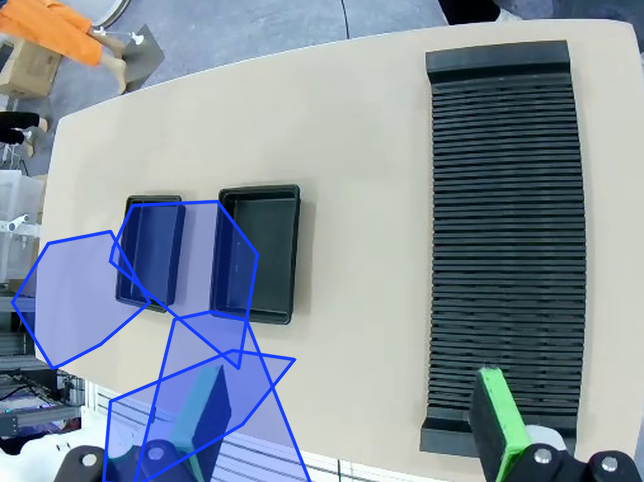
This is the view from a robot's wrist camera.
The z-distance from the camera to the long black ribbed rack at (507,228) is forty-nine centimetres.
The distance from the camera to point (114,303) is eighty centimetres.
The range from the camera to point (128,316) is seventy-eight centimetres.
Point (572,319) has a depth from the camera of forty-four centimetres.
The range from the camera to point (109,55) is two hundred one centimetres.
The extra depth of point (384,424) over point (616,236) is ten centimetres.
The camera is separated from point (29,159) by two hundred sixty-four centimetres.
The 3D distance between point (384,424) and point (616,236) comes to thirty-seven centimetres.
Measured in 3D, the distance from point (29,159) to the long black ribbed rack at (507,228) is three hundred fourteen centimetres.
